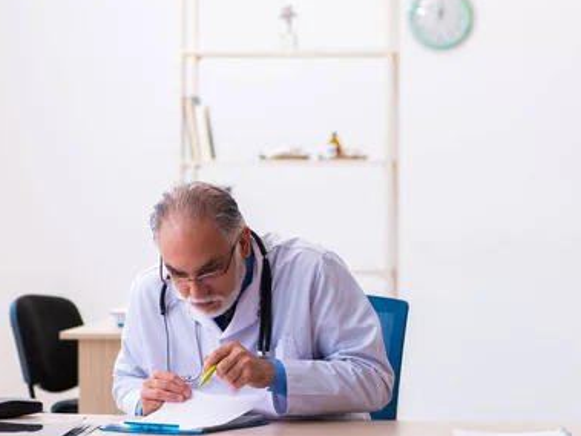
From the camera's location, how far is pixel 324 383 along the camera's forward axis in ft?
8.78

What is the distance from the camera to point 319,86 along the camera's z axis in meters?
6.43

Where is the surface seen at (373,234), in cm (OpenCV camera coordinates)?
(41, 8, 639)

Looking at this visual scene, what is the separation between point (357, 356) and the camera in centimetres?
278

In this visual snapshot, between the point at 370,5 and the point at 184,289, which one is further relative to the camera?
the point at 370,5

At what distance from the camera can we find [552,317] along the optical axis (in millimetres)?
6286

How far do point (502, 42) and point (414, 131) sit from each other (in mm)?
611

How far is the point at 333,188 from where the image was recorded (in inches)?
253

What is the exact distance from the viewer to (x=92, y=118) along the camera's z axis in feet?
21.7

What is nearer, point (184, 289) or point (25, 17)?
point (184, 289)

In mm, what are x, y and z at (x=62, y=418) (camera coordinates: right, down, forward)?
(-488, 428, 2766)

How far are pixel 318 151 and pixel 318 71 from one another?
40 centimetres

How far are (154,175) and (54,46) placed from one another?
2.75 feet

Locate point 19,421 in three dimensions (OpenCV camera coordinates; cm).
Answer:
(-57, 43, 273)

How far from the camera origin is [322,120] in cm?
642

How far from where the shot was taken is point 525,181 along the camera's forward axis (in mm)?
6306

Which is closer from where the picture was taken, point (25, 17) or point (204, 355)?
point (204, 355)

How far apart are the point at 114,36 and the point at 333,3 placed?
113 cm

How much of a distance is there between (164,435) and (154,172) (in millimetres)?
4165

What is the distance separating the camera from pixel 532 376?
629 centimetres

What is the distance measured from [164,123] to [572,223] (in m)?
2.11
